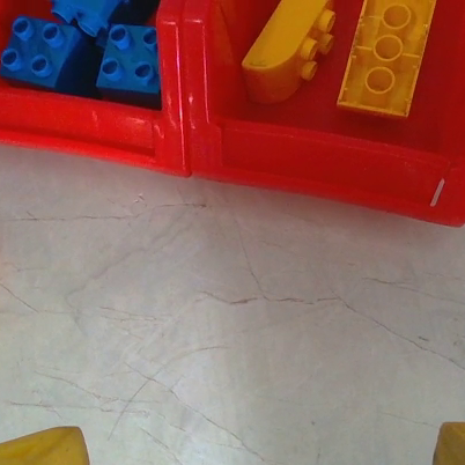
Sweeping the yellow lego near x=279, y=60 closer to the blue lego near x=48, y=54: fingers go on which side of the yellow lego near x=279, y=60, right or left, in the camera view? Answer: right
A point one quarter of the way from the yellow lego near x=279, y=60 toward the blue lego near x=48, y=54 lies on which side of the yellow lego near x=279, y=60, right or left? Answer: left
